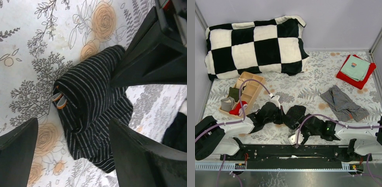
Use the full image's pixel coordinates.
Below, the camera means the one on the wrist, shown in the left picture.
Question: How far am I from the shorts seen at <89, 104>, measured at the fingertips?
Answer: Roughly 0.024 meters.

